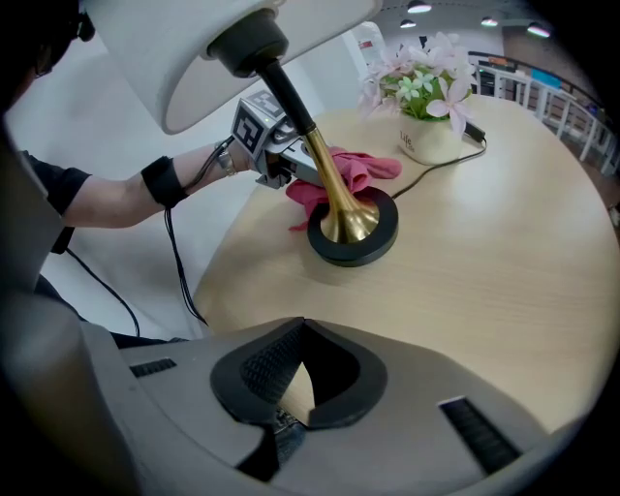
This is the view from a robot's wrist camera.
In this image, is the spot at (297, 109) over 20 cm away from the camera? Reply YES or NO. NO
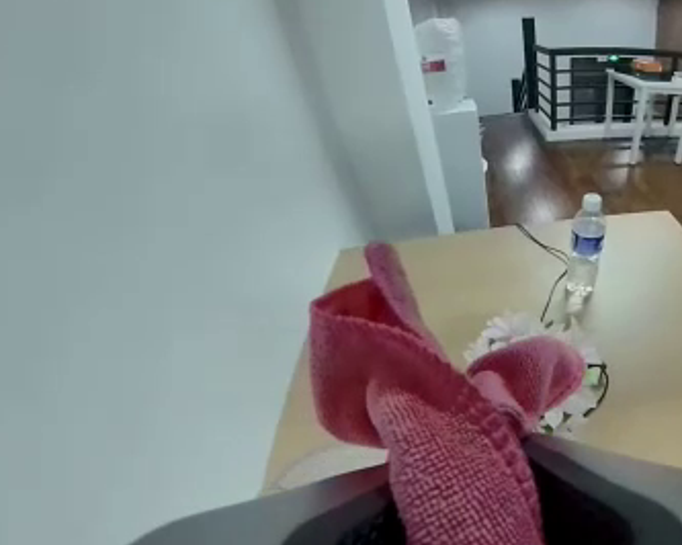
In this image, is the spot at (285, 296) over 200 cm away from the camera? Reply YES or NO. NO
